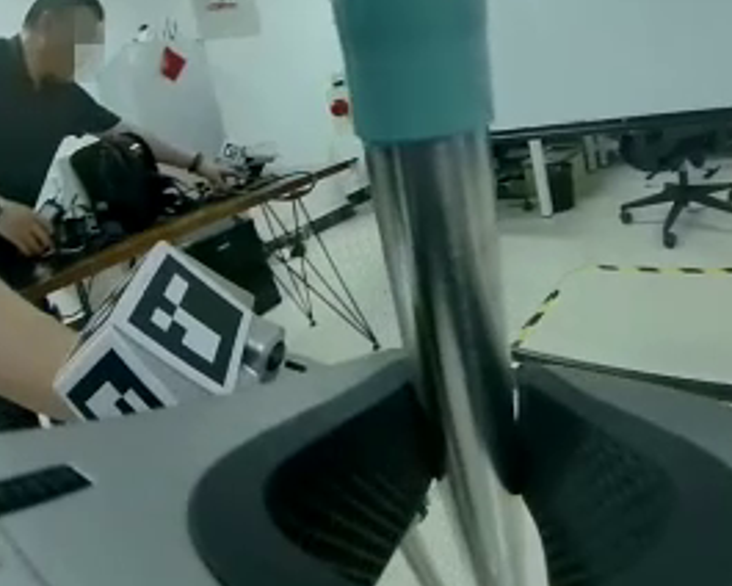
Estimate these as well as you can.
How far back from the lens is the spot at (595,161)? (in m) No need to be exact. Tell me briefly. From the viewpoint of this photo, the spot at (595,161) is 2.8m away.
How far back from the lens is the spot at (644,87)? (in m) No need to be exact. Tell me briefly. From the viewpoint of this photo, the spot at (644,87) is 0.4m away.
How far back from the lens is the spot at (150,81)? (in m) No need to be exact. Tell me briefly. From the viewpoint of this photo, the spot at (150,81) is 2.0m away.
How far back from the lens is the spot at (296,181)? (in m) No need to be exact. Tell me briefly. From the viewpoint of this photo, the spot at (296,181) is 1.3m away.
